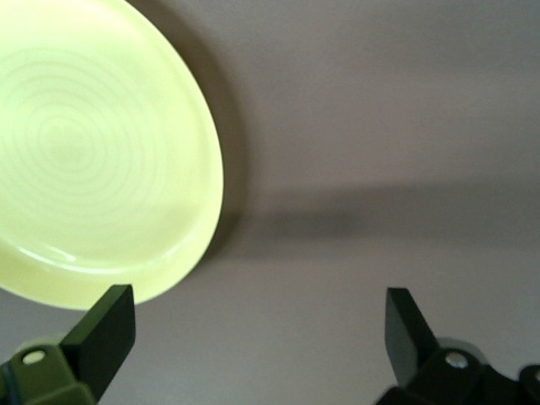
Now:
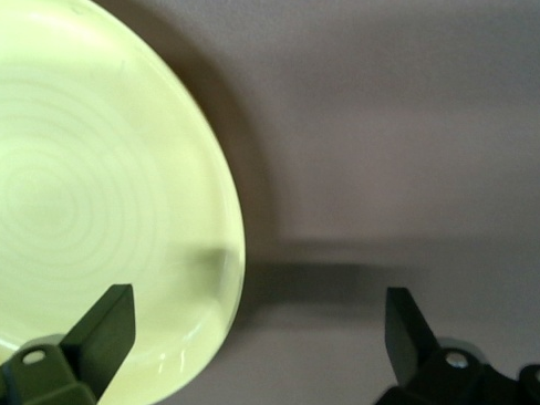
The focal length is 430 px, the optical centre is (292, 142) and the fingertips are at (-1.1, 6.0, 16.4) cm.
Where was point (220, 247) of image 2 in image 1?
[204, 186]
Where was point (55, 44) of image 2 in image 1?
[76, 20]
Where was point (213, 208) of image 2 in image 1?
[199, 155]
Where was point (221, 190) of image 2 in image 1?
[207, 142]
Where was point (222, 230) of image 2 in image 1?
[206, 173]
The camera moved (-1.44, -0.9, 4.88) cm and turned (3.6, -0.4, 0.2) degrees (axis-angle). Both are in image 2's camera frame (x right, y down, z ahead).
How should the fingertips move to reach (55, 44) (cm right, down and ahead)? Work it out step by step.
In image 1: (76, 20)
Lens distortion: small
With the camera's turn undone = (76, 20) rotated by (-3.6, 0.4, -0.2) degrees = (83, 50)
Disparity in x = 83 - 55 = 28 px
Pixels from centre = 83 - 292 = -209 px
Depth = (focal length * move right - pixels from centre * move ahead) / disparity = (430 * (-1.44) - (-209) * 4.88) / 28 = (-619.2 - (-1019.92)) / 28 = 400.72 / 28 = 14.3 cm
Right of the camera = (x - centre x) * depth / focal length = (55 - 292) * 14.3 / 430 = -7.9 cm
Down from the camera = (y - centre y) * depth / focal length = (44 - 142) * 14.3 / 430 = -3.3 cm
From the fingertips = (right, down, depth) - fingertips = (-7.9, -3.3, 14.3) - (-1.1, 6.0, 16.4) = (-6.8, -9.3, -2.1) cm
Between the fingers? no
